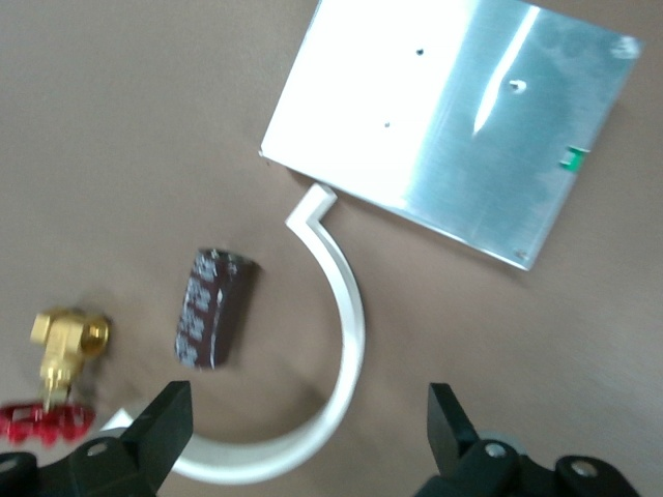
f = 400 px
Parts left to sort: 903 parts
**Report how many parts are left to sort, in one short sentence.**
There are 903 parts left to sort.

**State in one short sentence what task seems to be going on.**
A gripper seems to be positioned over a few loose parts on a brown surface, perhaps to pick one up.

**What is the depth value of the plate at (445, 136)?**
Estimated at 17.1 centimetres.

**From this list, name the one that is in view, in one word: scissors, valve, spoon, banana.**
Valve

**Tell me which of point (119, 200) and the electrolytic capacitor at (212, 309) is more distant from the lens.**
Looks like point (119, 200).

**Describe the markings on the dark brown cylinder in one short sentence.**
It has rows of pale printed text on its side.

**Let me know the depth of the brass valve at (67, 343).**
23.6 centimetres.

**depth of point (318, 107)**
That's 18.0 centimetres.

